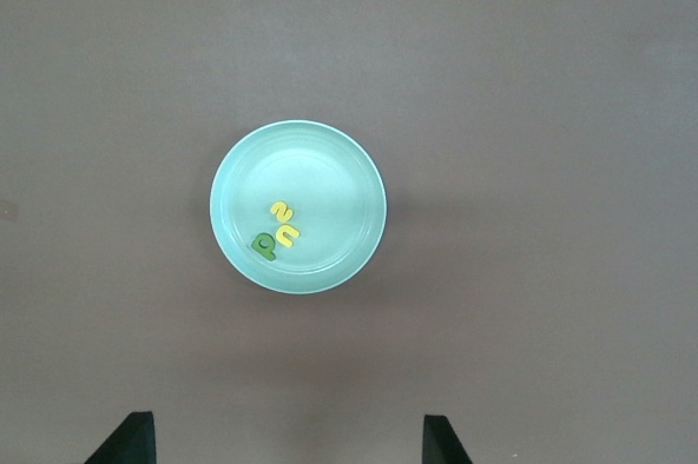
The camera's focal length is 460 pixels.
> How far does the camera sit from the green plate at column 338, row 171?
20.5 inches
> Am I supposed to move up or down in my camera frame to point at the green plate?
up
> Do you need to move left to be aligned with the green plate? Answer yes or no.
no
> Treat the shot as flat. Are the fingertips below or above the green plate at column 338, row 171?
below
